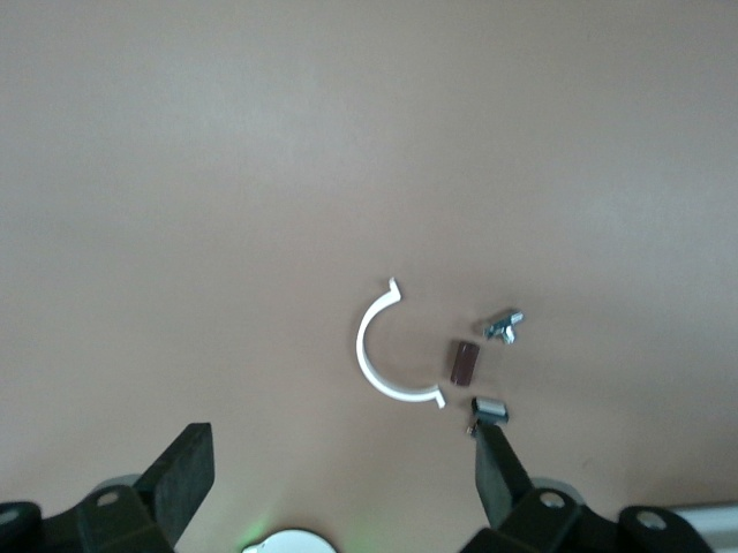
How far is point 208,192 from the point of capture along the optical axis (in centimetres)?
63.6

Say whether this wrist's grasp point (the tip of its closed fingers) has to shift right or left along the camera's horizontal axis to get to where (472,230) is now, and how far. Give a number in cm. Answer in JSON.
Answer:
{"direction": "right", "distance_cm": 14.9}

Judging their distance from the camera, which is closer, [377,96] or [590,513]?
[590,513]

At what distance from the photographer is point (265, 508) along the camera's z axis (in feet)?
2.390

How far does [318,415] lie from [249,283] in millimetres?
229

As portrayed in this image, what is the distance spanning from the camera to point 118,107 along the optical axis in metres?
0.620

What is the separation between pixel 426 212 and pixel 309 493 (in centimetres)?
48.3

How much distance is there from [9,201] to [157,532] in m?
0.772

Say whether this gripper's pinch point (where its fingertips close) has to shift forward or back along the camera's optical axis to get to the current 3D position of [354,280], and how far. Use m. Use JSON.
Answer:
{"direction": "forward", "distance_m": 0.483}

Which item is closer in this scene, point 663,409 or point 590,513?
point 590,513

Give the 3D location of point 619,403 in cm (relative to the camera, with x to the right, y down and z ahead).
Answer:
(36.7, 18.2, 65.9)

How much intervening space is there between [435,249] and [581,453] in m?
0.388

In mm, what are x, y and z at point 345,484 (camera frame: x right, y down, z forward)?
(-44, 325, 712)

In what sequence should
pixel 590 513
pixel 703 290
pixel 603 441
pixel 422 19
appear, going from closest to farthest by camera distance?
pixel 590 513 → pixel 422 19 → pixel 703 290 → pixel 603 441

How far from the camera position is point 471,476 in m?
0.696

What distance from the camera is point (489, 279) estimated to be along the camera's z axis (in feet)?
2.083

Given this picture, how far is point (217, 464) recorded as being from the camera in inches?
28.29

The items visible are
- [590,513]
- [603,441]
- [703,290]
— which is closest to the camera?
[590,513]

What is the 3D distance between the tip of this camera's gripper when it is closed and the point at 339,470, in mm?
595

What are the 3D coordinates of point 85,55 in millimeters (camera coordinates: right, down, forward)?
(-394, -311, 609)

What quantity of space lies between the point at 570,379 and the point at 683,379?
6.39 inches

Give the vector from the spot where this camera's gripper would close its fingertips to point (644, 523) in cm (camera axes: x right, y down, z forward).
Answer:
(6.8, -1.1, -7.0)

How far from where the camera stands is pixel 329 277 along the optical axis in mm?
649

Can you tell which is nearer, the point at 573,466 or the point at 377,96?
the point at 377,96

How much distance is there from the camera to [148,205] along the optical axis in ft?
2.115

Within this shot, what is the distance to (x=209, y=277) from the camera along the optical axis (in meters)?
0.660

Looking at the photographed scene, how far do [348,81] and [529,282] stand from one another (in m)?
0.373
